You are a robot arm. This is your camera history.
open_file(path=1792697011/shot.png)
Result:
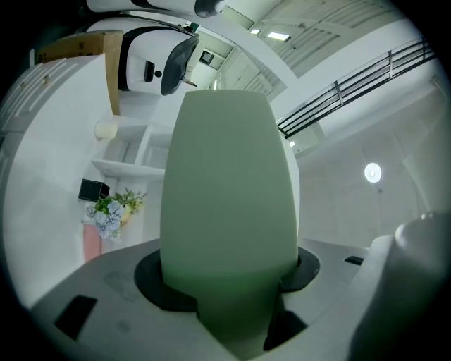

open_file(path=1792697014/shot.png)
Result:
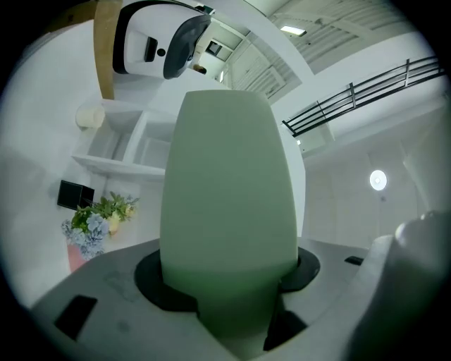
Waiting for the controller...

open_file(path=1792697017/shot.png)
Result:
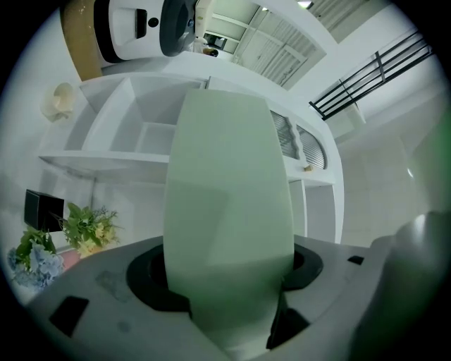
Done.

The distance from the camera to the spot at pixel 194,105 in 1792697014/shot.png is 9.1 cm.
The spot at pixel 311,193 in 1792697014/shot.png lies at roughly 360.9 cm from the camera.
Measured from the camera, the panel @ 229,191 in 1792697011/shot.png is 6.5 cm away.
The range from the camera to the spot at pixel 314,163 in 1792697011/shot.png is 319.8 cm.
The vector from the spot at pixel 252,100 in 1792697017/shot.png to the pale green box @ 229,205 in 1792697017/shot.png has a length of 11.8 cm.
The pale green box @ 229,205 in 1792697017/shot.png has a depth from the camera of 7.2 cm.
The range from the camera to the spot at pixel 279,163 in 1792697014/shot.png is 7.4 cm.
